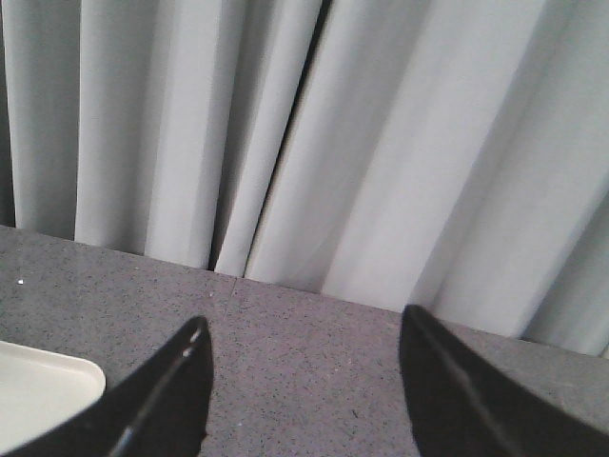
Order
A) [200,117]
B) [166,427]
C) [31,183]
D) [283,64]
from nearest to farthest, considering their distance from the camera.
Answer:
[166,427] < [283,64] < [200,117] < [31,183]

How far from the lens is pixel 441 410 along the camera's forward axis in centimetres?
8.7

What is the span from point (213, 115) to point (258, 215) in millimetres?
143

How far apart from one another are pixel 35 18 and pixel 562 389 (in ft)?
2.56

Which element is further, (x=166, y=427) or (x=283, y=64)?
(x=283, y=64)

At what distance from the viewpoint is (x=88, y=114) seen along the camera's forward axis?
1.845 feet

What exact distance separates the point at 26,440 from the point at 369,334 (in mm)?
391

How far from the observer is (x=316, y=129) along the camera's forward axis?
55.0cm

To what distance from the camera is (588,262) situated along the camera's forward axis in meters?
0.65

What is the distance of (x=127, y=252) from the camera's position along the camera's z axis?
2.137 feet

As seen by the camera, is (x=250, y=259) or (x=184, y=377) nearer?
(x=184, y=377)

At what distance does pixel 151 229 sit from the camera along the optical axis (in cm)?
66.0

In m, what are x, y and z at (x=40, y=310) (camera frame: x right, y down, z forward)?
(-0.292, 0.104, 0.529)

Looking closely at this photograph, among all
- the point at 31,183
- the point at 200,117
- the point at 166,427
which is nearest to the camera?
the point at 166,427

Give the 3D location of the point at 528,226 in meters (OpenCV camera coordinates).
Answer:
(0.300, 0.011, 0.624)

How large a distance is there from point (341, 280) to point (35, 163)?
447 millimetres

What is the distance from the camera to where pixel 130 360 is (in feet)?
1.63

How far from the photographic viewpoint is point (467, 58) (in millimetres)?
525

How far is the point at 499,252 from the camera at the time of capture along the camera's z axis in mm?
653

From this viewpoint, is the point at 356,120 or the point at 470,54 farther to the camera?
the point at 356,120

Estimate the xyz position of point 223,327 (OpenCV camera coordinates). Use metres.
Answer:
(-0.095, 0.133, 0.569)

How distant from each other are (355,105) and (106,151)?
0.32 meters

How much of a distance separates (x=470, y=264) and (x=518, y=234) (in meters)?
0.08
